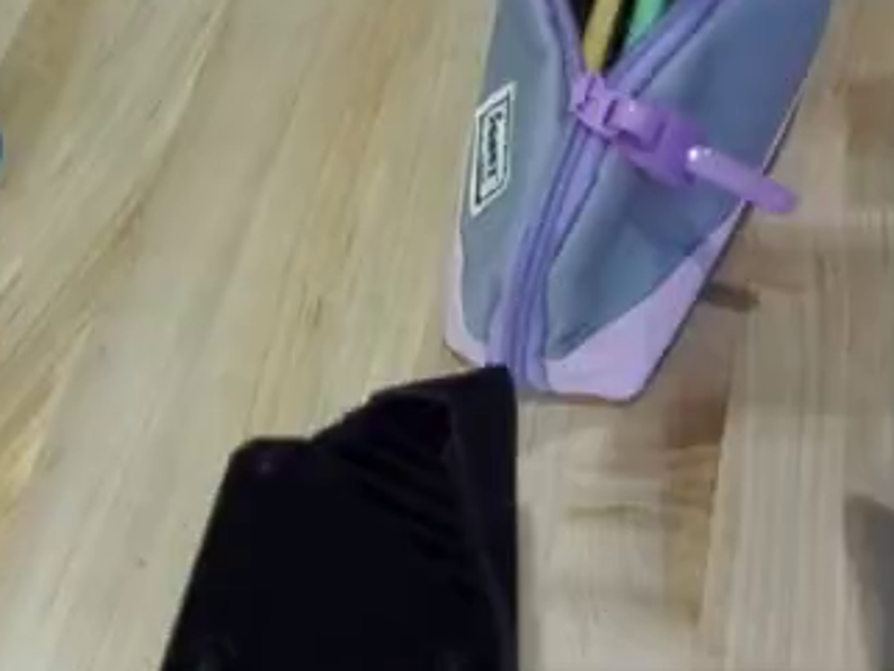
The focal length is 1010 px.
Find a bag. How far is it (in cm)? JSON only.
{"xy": [619, 154], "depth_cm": 27.3}
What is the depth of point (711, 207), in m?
0.32
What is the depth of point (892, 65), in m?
0.38
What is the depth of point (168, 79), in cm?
41.6
